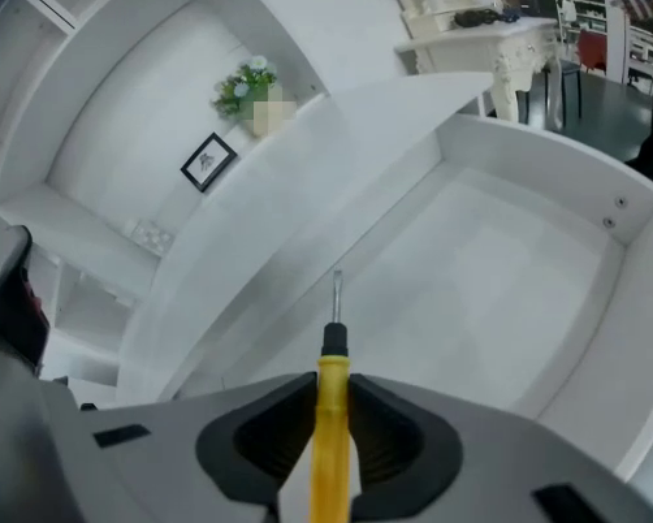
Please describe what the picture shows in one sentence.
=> A gripper holds a screwdriver above an open, empty white drawer, with white shelving, a framed picture, flowers and an ornate white table visible beyond it.
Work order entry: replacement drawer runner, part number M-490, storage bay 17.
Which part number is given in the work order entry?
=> The part number given is M-490.
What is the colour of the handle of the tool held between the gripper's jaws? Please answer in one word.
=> Yellow
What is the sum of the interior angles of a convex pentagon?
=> The interior angles of a convex pentagon sum to 540 degrees.
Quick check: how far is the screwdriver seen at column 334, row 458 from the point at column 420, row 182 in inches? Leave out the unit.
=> 13.3
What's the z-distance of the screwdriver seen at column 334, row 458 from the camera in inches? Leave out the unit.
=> 3.0
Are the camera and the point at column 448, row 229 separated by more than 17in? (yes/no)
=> No.
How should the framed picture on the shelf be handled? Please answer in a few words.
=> Gently, with support on both sides.
